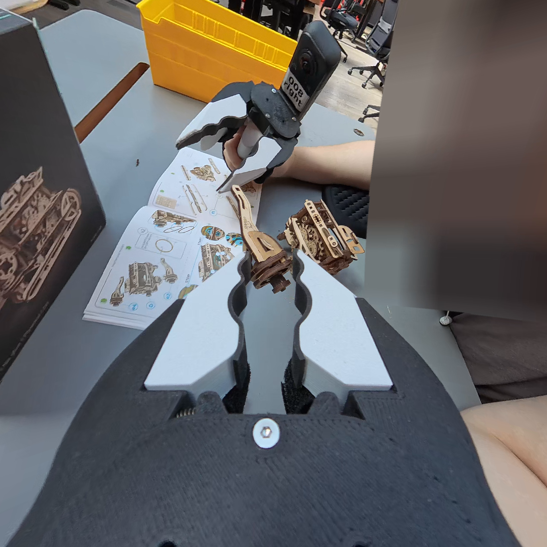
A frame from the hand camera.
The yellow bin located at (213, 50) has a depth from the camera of 39.1 cm.
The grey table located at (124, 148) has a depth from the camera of 33.5 cm.
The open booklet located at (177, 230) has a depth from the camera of 27.2 cm.
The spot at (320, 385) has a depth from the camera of 6.8 cm.
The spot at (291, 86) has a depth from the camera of 27.6 cm.
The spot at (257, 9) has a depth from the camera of 193.6 cm.
